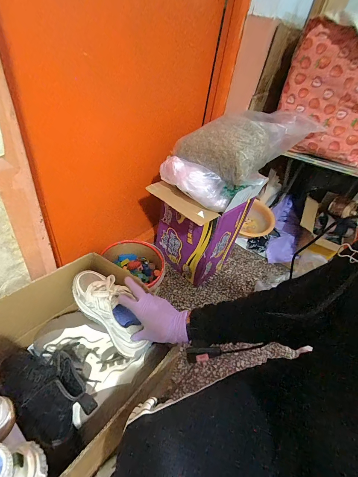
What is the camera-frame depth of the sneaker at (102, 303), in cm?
60.1
